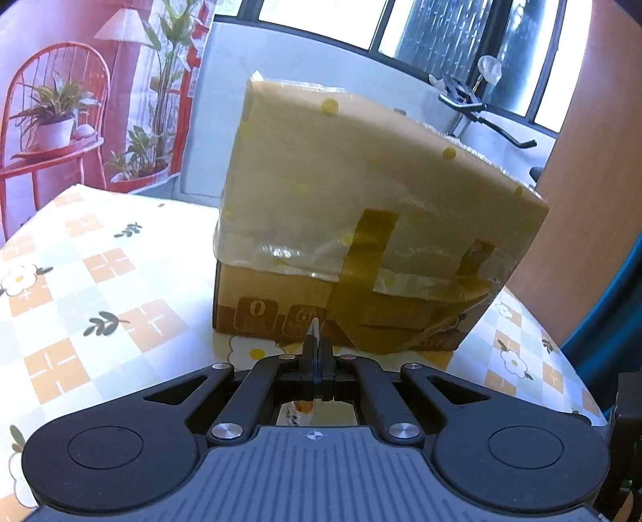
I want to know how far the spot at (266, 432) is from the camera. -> Approximately 6.1 centimeters.
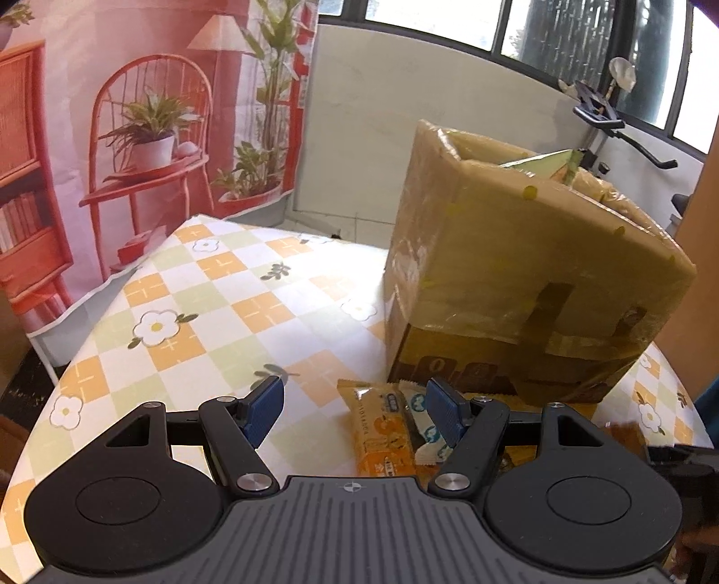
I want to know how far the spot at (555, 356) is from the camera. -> Approximately 26.4 centimeters.
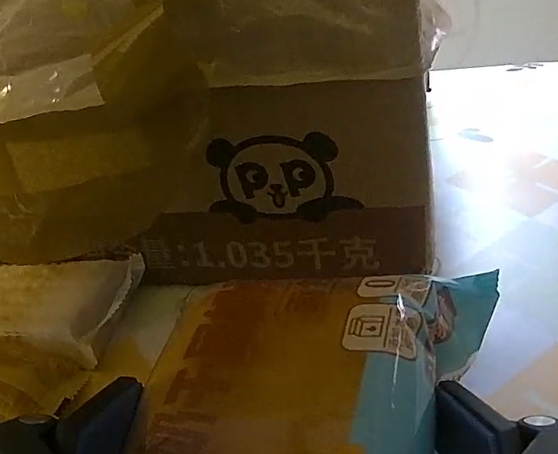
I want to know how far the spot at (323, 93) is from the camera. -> Approximately 18.4 centimeters.
